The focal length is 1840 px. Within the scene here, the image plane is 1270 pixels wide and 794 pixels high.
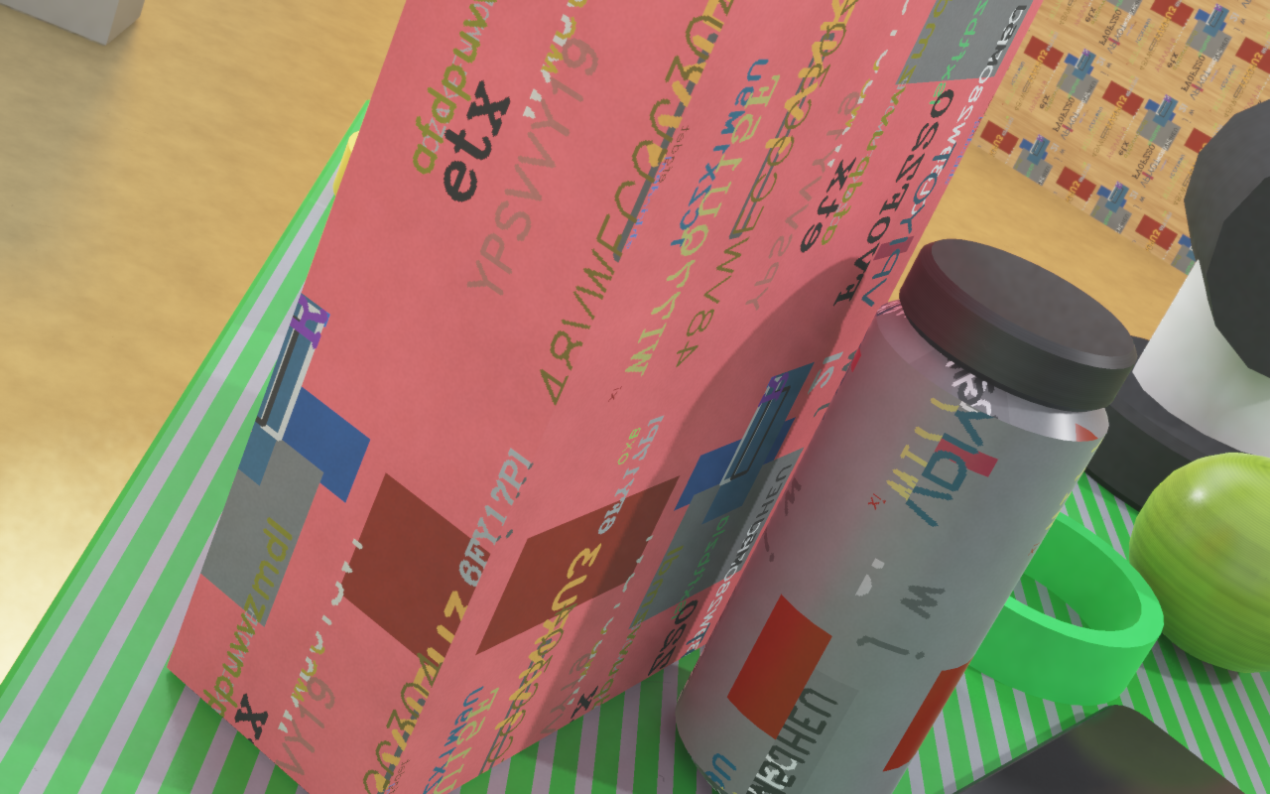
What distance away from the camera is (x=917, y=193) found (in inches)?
17.74

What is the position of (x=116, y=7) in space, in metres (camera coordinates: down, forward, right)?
(-0.520, 2.452, -0.692)

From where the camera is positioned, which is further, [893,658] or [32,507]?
[32,507]

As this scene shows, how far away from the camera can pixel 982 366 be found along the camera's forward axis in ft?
1.329

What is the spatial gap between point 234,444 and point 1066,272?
301.5cm

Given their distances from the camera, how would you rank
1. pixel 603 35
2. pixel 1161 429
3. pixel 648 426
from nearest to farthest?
1. pixel 603 35
2. pixel 648 426
3. pixel 1161 429

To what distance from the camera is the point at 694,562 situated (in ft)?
1.553

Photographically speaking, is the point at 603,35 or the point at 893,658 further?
the point at 893,658

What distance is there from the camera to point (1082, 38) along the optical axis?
3777 millimetres

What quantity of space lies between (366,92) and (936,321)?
2406 millimetres

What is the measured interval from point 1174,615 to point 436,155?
368 millimetres

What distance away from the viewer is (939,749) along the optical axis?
0.527m

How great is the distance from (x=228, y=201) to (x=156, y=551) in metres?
1.811

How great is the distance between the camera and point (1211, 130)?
3647 millimetres

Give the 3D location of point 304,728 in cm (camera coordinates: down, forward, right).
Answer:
(7.3, 40.3, -7.3)

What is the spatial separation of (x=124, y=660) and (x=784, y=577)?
155 mm

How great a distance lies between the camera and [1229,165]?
74.0cm

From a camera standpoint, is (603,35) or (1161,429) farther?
(1161,429)

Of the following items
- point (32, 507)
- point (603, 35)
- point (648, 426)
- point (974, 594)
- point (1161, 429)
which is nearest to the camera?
point (603, 35)

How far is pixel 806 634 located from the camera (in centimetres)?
43.8

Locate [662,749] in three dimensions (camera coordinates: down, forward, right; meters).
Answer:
(0.091, 0.473, 0.007)

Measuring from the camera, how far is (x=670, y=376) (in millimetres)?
390

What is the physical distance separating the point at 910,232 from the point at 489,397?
0.149 metres
